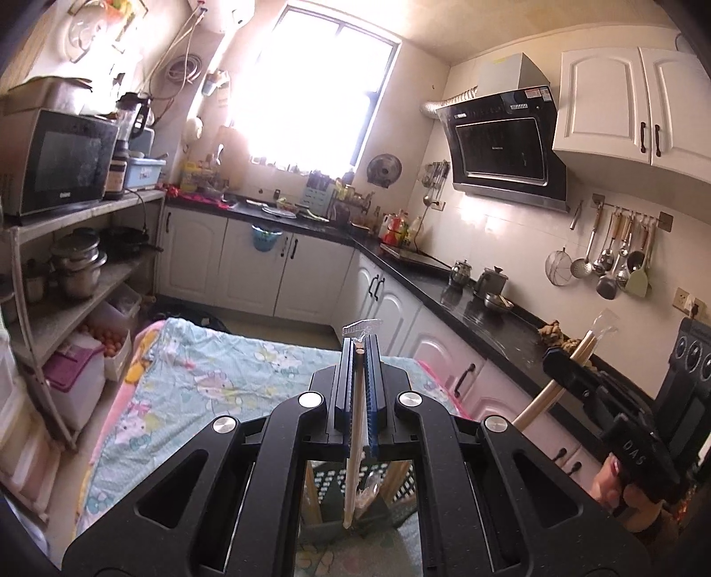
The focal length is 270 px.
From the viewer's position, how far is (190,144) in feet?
5.197

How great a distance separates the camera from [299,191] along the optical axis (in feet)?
6.711

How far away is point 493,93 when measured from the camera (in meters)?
1.066

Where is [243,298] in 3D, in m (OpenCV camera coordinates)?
(-0.719, 0.102, 1.670)

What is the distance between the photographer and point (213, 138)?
1665mm

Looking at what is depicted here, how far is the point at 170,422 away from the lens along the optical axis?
0.341 meters

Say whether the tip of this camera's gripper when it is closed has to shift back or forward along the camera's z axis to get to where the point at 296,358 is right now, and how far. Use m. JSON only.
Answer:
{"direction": "forward", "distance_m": 0.530}

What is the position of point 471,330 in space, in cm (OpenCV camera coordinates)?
(34.7, 14.3, 76.0)

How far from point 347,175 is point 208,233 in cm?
121.4

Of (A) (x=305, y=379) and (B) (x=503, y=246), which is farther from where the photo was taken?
(B) (x=503, y=246)

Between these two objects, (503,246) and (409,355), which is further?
(503,246)

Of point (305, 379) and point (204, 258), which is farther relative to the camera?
point (204, 258)

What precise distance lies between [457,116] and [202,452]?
1775mm

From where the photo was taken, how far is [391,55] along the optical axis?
188.8 cm

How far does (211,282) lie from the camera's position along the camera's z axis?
1.557 m

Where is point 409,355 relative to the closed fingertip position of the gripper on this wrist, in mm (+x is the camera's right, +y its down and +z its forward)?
(217, 258, 934)

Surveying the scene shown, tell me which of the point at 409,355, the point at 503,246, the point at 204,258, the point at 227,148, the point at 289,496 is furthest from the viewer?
the point at 227,148

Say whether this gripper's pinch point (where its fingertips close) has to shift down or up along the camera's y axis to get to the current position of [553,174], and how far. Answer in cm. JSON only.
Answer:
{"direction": "up", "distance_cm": 52.4}

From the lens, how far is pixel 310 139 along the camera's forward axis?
2001mm

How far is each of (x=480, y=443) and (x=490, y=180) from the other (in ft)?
5.324

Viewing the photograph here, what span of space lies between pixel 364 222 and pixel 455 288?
43.15 inches

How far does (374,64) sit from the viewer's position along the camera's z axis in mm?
1908

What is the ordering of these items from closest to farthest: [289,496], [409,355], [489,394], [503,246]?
1. [289,496]
2. [489,394]
3. [409,355]
4. [503,246]

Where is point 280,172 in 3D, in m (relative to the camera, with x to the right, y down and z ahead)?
(-0.586, -0.863, 1.969)

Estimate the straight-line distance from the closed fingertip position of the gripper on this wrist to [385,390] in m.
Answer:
0.047

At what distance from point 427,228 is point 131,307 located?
2.000m

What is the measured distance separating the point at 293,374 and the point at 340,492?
0.362 m
